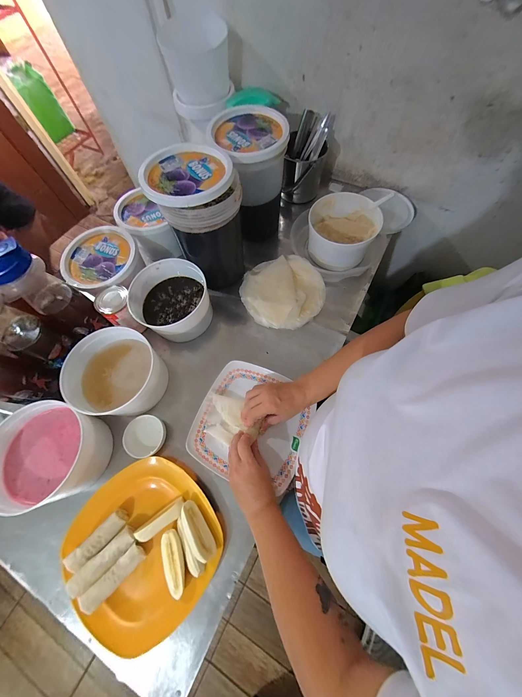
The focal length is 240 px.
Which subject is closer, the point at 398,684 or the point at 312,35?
the point at 398,684

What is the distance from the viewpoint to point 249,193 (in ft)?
1.86

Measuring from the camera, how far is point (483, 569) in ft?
0.49

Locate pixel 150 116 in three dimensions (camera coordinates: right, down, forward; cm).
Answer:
(-50.4, -105.3, 110.9)

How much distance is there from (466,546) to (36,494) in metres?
0.59

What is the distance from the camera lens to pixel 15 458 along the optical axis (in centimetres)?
44.3

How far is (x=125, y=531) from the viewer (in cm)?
42.9

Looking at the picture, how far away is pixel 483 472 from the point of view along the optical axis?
0.560 feet

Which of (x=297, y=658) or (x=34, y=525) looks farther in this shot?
(x=34, y=525)

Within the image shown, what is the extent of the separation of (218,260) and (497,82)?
73.0 cm

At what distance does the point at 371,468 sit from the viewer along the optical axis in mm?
209

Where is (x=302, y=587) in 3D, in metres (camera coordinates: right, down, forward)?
(0.050, 0.292, 0.299)

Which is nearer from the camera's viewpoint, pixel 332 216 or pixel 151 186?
pixel 151 186

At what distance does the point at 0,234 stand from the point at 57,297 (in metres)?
1.45

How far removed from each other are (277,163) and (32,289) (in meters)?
0.54

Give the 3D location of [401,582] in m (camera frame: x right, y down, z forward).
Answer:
(0.099, 0.164, 0.171)

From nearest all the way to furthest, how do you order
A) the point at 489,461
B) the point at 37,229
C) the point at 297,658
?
the point at 489,461 → the point at 297,658 → the point at 37,229

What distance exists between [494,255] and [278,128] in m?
0.78

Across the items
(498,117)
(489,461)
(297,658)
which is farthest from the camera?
(498,117)

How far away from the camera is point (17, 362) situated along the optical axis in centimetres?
46.9

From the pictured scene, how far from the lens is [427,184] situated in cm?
73.8

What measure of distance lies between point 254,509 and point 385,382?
0.30 meters

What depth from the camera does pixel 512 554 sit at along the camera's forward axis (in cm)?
14.3
